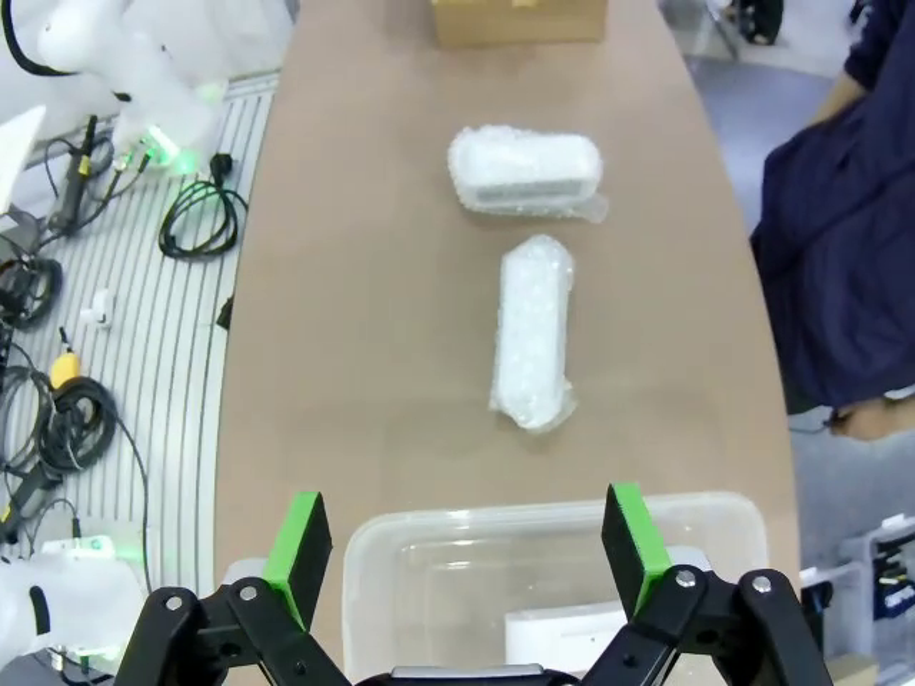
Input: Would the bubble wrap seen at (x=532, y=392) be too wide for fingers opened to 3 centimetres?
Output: Yes
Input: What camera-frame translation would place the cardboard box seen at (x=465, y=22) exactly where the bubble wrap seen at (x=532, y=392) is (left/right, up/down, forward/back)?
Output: 4.9 centimetres to the right / 48.5 centimetres down / 19.9 centimetres back
